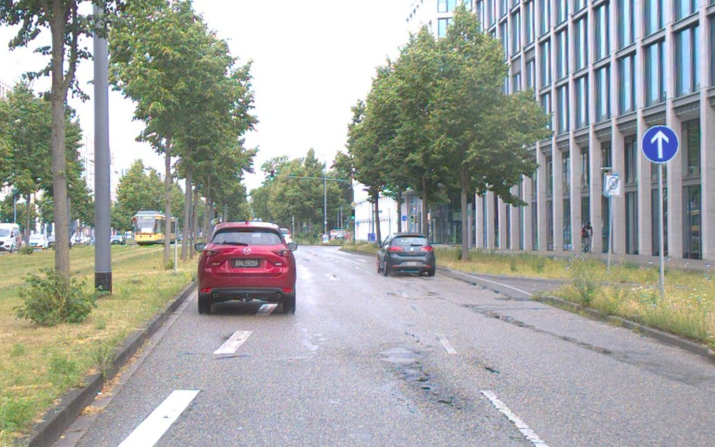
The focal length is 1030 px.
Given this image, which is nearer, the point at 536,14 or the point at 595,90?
the point at 595,90

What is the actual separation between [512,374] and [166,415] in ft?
13.6

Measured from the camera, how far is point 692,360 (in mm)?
12333

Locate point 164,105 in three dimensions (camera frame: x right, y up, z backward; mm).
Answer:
(-6307, 3674, -33086)

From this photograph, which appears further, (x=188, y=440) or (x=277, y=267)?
(x=277, y=267)

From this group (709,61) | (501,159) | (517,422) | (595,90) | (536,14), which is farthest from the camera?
(536,14)

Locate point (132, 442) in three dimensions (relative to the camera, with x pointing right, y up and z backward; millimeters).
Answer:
(-1609, -1493, -7232)

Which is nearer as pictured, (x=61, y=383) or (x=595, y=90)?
(x=61, y=383)

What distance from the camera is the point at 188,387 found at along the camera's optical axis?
9.84 metres

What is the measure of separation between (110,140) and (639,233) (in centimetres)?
3961

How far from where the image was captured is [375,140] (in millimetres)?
55612

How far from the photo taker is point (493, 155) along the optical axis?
4360cm

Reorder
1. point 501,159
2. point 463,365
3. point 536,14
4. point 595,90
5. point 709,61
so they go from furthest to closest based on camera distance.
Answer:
point 536,14
point 595,90
point 709,61
point 501,159
point 463,365

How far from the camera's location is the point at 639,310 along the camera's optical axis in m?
17.0

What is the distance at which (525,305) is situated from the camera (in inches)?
861

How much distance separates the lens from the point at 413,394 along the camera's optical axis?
9.57 meters

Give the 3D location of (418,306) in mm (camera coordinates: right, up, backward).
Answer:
(1248, -1629, -21240)

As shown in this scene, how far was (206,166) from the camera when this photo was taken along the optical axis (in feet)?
179

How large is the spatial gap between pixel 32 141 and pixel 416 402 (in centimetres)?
5980

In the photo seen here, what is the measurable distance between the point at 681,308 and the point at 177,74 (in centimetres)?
2196

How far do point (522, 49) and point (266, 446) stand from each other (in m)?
72.1

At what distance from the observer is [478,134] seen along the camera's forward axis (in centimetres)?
4407

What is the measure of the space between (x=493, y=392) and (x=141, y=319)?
729cm
